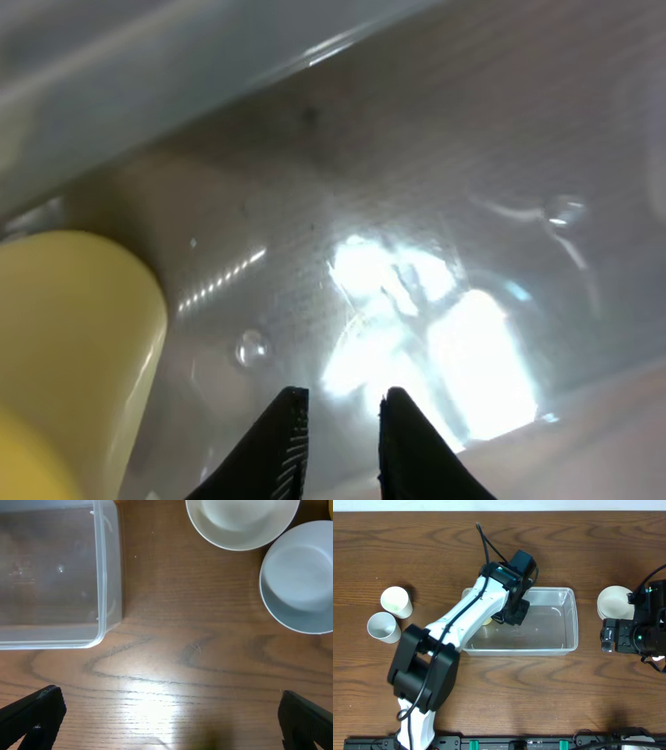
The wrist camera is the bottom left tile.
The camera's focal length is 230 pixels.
**left/right distance from the fingertips to the white bowls seen at x=318, y=577
Give it in millimeters. No need to be exact. Answer in a sentence.**
The left-right offset of the white bowls seen at x=318, y=577 with respect to the end effector is 187 mm right.

**How far is it, along the gripper's heading, from the fingertips to the white bowls seen at x=318, y=577? Give it in millimeters. No need to be exact. Answer in a sentence.**
To be level with the white bowls seen at x=318, y=577, the gripper must still advance 208 mm.

**wrist camera vertical offset from the gripper axis to the white bowls seen at x=318, y=577
Give it in millimeters. No need to be exact. Answer in a sentence.**
In the gripper's frame, the white bowls seen at x=318, y=577's up/down displacement from the approach line is 8 mm up.

